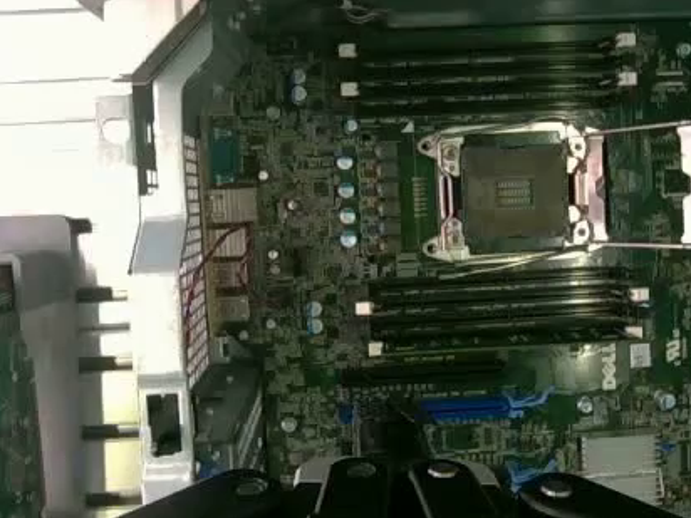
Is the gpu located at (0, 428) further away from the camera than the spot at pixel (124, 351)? No
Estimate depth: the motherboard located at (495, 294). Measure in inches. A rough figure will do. Around 14in
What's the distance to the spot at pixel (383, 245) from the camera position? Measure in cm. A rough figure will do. Around 36cm
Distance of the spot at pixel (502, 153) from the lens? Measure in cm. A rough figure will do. Around 35cm
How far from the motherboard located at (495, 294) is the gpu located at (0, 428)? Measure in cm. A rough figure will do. Around 26cm
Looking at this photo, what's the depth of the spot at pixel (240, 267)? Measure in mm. Around 347mm
